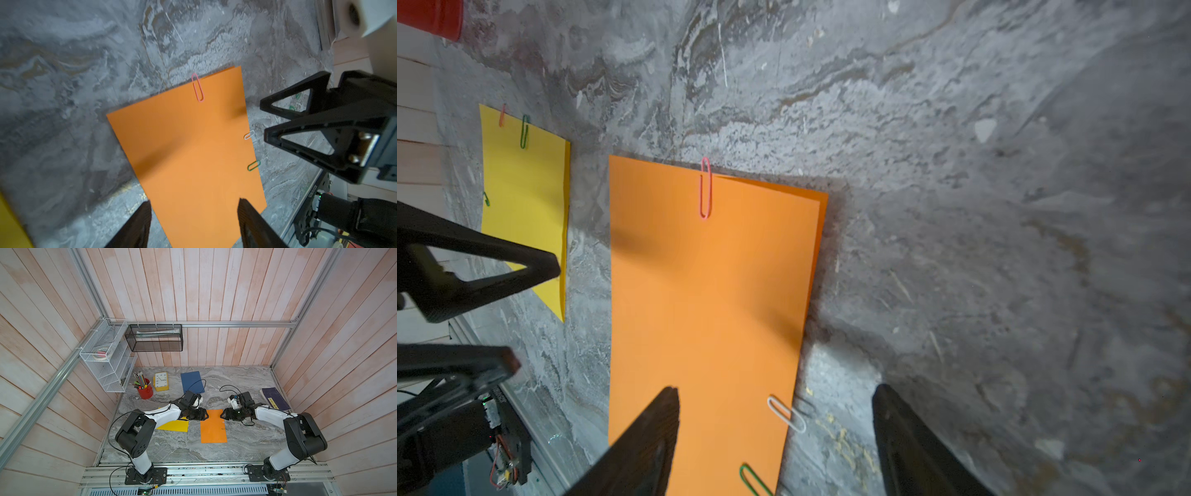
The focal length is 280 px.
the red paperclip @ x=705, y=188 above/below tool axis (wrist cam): up: 5.0 centimetres
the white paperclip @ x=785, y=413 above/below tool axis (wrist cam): down: 3.3 centimetres
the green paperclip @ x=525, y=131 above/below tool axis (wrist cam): up: 6.2 centimetres
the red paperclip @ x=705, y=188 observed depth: 13.8 centimetres
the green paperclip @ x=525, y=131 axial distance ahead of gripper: 20.3 centimetres
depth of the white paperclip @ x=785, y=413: 12.7 centimetres
